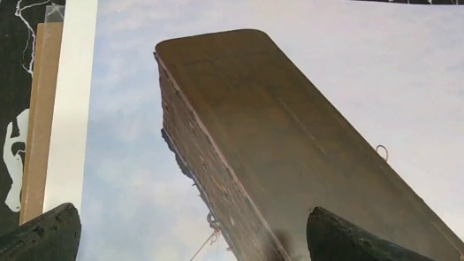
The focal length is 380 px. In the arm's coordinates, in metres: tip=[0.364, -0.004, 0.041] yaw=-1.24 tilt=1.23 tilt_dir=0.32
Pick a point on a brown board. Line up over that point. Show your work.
Brown board: pixel (41, 121)
Where the gripper would land: (191, 226)
Error right in the image ≈ -0.074 m
Error up in the image ≈ 0.051 m
Image right, in the arm's axes = (cos(yaw), sin(yaw)) = (cos(-1.24), sin(-1.24)) = (0.325, -0.946)
Image up, in the arm's axes = (-sin(yaw), cos(yaw)) = (0.946, 0.325)
Move = error right × image right + error up × image up = -0.074 × (0.325, -0.946) + 0.051 × (0.946, 0.325) = (0.024, 0.087) m
New position = tip + move = (0.364, -0.004) + (0.024, 0.087) = (0.388, 0.083) m
Distance to move = √(0.024² + 0.087²) = 0.090 m
Lined up to begin with (within 0.02 m)? 0.090 ≥ 0.02, so no
